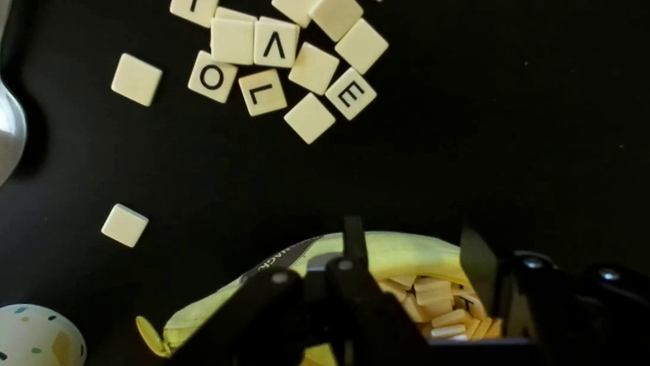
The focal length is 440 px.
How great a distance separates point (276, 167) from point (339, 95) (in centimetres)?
4.9

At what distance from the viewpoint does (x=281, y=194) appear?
233 mm

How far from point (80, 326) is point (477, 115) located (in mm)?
257

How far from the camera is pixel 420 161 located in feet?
0.745

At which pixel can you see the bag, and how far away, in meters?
(405, 253), 0.205 meters

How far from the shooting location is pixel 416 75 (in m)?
0.211

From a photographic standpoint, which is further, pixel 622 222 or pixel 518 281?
pixel 622 222

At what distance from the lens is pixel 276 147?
0.224 metres

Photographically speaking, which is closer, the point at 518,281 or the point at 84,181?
the point at 518,281

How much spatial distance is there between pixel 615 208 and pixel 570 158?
43mm

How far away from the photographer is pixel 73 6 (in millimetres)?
199

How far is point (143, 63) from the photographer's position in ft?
0.681

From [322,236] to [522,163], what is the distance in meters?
0.112

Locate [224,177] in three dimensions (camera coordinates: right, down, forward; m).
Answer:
(-0.052, -0.003, 0.230)

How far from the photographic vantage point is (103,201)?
0.768 feet

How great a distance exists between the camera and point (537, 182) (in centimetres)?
23.2

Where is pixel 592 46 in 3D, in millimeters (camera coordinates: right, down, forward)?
(127, -65, 207)

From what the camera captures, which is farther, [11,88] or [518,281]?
[11,88]
